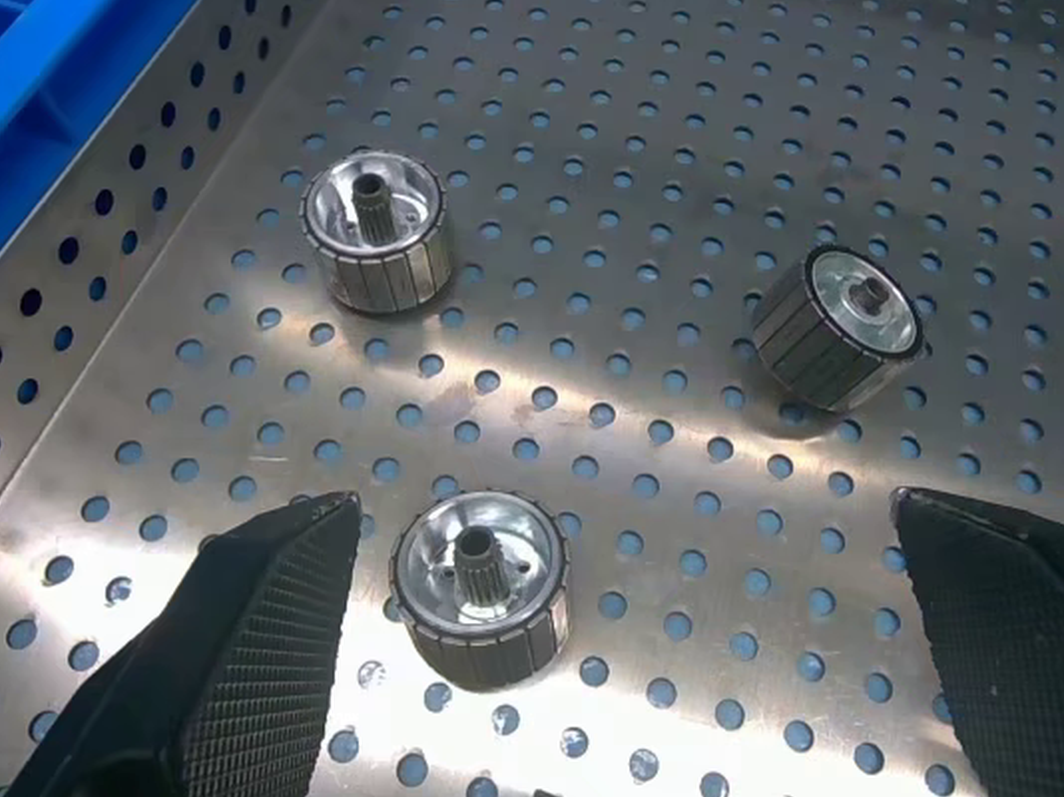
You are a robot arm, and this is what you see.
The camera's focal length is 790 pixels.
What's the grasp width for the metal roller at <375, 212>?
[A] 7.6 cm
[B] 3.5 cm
[B]
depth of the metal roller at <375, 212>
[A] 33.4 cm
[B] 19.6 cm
[B]
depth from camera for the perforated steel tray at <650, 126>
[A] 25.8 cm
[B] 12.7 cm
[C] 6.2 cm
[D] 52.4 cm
[A]
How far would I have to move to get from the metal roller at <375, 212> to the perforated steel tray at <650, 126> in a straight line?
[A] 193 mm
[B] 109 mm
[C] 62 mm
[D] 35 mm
[B]
